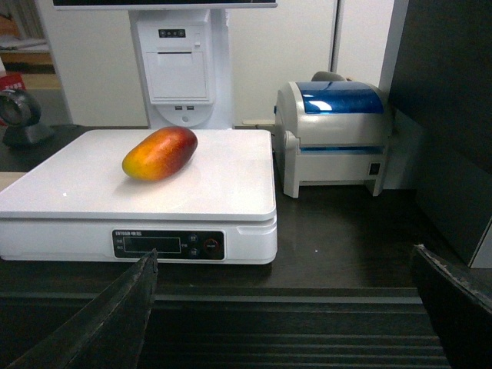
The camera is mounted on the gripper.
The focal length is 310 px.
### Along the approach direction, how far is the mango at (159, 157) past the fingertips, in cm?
roughly 28.0 cm

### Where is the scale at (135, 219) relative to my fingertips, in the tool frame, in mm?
147 mm left; 137 mm down; 212 mm forward

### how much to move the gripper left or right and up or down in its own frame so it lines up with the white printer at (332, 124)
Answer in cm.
11.0 cm right; 8.2 cm down

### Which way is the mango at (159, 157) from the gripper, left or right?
left

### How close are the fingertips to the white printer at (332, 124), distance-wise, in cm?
roughly 41.5 cm

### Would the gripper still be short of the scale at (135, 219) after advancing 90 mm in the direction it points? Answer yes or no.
yes

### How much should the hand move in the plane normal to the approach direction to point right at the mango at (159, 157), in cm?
13.0 cm left; 8.8 cm down

